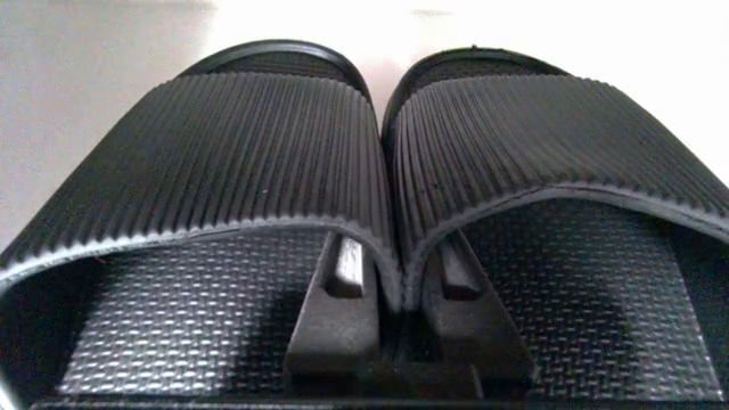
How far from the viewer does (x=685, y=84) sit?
23.9 cm

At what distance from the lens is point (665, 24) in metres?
0.241

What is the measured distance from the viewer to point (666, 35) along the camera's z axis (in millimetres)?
241

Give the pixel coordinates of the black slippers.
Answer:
(262,148)
